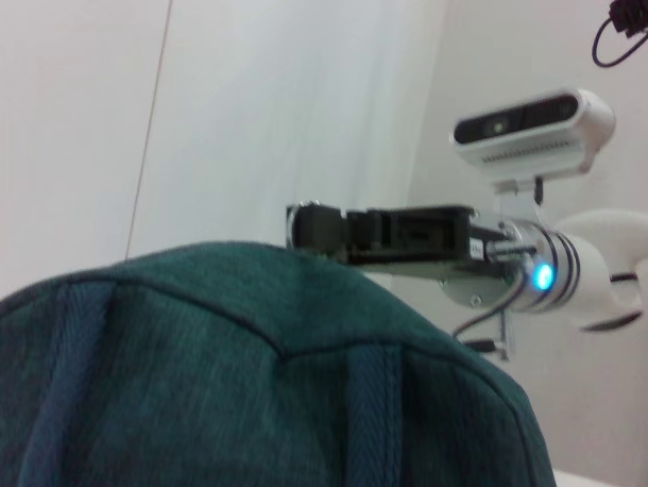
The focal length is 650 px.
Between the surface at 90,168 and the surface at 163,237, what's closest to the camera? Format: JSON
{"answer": "surface at 90,168"}
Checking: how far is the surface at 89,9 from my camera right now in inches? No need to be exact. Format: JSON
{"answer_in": 20}
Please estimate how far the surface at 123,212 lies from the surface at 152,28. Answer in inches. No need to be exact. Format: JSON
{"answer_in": 7}
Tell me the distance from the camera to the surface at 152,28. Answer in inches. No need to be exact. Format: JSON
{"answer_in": 23}
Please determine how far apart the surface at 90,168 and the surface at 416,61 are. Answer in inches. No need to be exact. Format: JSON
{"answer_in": 41}
